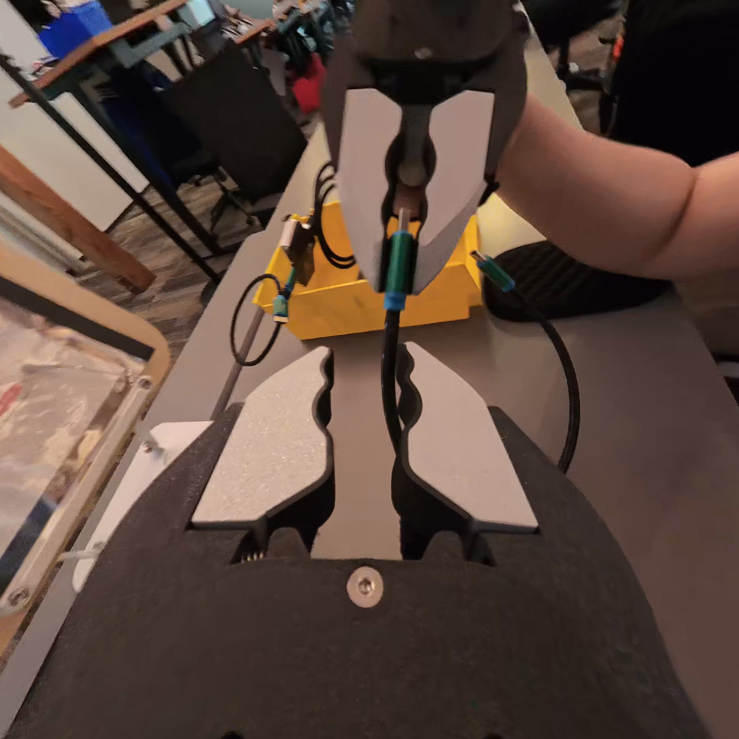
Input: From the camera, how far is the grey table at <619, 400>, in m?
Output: The camera is 0.294 metres from the grey table at <619, 400>.
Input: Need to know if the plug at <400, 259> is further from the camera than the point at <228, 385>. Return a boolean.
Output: False
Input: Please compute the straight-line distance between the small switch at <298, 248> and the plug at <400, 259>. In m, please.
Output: The distance is about 0.294 metres.
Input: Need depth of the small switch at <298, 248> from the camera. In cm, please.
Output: It's roughly 38.7 centimetres from the lens.
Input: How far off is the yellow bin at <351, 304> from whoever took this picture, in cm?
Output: Depth: 40.3 centimetres.
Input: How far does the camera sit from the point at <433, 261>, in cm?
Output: It's roughly 13.6 centimetres from the lens.
